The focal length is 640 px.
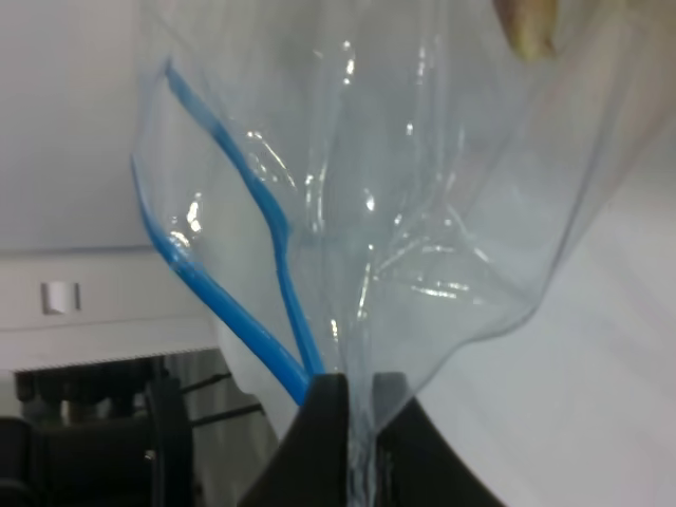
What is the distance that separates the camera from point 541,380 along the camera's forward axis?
191 millimetres

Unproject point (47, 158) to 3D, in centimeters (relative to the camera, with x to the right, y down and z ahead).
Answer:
(-31.9, -10.4, 70.7)

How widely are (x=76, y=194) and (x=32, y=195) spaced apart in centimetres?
4.6

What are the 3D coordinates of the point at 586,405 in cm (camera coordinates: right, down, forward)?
(3.9, 2.4, 10.2)

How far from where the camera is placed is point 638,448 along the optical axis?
9.0 cm

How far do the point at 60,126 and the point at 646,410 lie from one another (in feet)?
2.204

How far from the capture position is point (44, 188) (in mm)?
728

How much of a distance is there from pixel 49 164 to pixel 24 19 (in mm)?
158

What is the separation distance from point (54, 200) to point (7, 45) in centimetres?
18.2

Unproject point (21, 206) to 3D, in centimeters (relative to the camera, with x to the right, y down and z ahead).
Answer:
(-35.9, -5.4, 73.3)

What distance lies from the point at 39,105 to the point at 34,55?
2.06 inches

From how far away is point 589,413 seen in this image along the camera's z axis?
0.328 feet

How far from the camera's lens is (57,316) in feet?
4.620

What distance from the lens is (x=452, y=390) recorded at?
227 mm

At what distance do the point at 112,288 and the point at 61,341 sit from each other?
0.519 ft

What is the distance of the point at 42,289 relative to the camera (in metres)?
1.378

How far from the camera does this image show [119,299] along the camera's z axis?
1.435 meters

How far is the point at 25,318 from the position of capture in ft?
4.556
